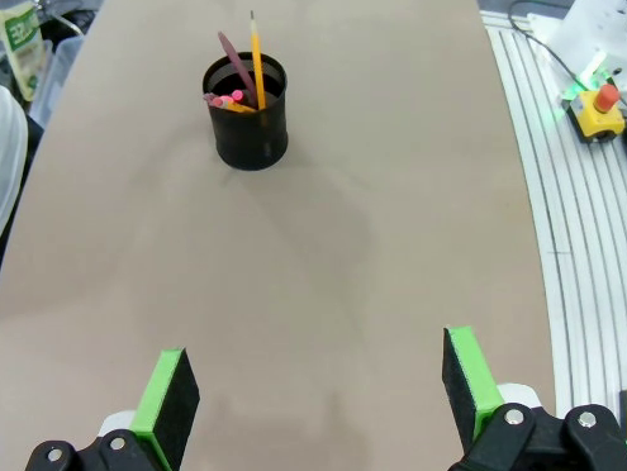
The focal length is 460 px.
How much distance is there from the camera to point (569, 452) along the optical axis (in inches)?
3.31

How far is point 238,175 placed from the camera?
0.50 meters

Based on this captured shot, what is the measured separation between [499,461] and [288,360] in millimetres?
348

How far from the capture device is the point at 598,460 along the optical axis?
75 millimetres

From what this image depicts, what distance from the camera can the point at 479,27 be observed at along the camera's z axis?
2.025 ft

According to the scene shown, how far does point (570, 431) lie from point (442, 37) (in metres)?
0.63

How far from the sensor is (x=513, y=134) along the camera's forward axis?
53.4cm

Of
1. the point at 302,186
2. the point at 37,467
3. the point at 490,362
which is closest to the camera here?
the point at 37,467

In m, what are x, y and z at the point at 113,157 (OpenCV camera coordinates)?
(-0.235, -0.090, 0.500)

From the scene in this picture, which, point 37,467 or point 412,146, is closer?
point 37,467

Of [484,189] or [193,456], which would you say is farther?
[484,189]

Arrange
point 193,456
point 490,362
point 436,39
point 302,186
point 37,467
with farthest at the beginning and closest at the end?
point 436,39, point 302,186, point 490,362, point 193,456, point 37,467

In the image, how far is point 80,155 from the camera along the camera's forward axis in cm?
50.1

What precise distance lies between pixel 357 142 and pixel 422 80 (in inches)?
5.46

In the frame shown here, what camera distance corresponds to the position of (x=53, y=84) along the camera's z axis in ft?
5.03

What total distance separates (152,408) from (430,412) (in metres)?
0.34

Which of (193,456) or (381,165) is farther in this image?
(381,165)

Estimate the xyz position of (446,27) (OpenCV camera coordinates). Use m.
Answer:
(0.197, -0.306, 0.611)

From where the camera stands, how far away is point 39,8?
5.773 feet

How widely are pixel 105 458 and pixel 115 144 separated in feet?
1.59

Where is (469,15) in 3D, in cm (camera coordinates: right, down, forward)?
(24.2, -33.8, 62.8)

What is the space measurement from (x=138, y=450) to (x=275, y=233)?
1.243 feet

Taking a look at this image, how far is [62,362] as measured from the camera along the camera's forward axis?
40.3 cm
